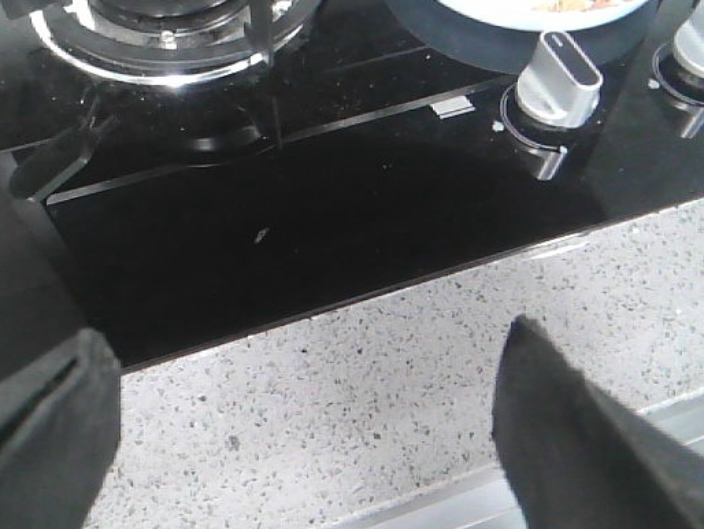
From where this photo was taken, how far away is point column 464, row 300? Answer in inches.
About 12.3in

From where this photo was taken, how far away is point column 484, row 520? Answer in inches.
About 10.5in

From where this photo was taken, how far away is point column 0, row 259? Answer in inches.
About 12.2in

From where this photo was taken, how far away is point column 634, row 365? Answer in inches.
About 11.8in

